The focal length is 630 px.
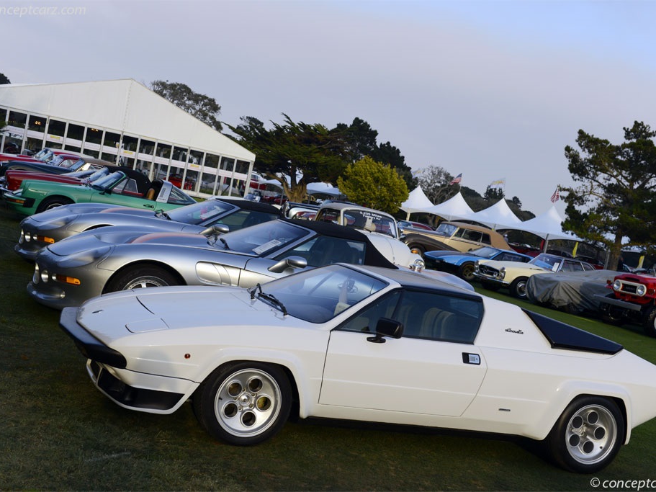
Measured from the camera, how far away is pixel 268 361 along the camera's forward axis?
4156 millimetres

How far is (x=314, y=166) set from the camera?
5781cm

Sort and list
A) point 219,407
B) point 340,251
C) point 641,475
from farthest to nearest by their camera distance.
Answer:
point 340,251, point 641,475, point 219,407

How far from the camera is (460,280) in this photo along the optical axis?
8.84 m

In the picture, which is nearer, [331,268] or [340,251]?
[331,268]

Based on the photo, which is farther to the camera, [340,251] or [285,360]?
[340,251]

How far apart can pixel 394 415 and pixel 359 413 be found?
263 millimetres

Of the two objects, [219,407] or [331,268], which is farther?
[331,268]

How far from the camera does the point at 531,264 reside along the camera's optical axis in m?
20.4

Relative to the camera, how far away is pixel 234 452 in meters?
4.08

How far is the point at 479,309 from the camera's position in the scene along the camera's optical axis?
193 inches

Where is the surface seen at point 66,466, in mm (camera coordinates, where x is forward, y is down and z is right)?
(3473, 1205, -1429)

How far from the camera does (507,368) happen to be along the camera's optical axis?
4627 millimetres

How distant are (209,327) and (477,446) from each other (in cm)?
250

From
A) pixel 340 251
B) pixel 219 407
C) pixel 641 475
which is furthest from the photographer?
pixel 340 251

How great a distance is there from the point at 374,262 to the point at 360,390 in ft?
11.0

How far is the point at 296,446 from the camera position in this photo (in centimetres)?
440

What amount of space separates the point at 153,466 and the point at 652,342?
547 inches

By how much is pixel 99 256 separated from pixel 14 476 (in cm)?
328

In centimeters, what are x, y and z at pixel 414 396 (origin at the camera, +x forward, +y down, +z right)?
(448, 107, 62)

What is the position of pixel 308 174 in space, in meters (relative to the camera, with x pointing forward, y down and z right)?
(58.91, -6.65, -1.81)

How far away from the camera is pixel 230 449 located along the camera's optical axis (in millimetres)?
4120

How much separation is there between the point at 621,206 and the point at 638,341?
31.1m
